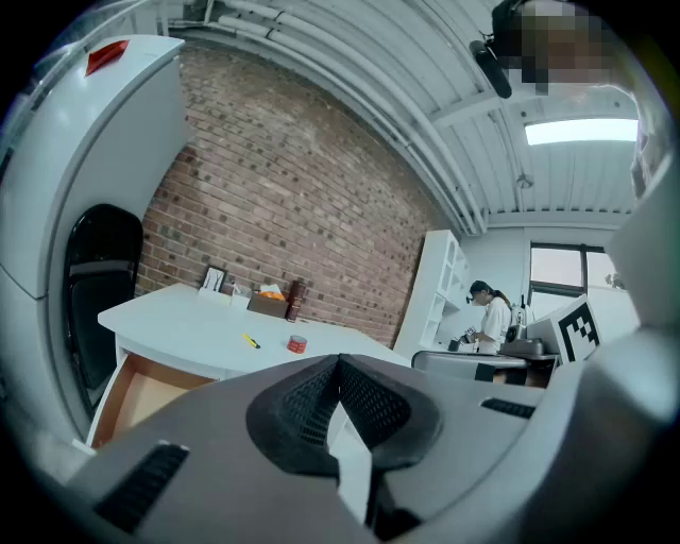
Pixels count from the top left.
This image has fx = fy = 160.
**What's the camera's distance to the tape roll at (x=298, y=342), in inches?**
The camera is 20.1 inches from the tape roll at (x=298, y=342).

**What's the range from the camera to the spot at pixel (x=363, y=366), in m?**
Roughly 0.093 metres.

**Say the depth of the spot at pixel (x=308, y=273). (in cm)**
That's 104.9 centimetres.

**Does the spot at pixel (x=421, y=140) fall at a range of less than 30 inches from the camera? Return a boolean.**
false

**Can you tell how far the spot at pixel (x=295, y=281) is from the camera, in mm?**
Around 934 millimetres.

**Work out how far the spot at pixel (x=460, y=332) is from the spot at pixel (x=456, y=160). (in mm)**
Just about 2169 millimetres.

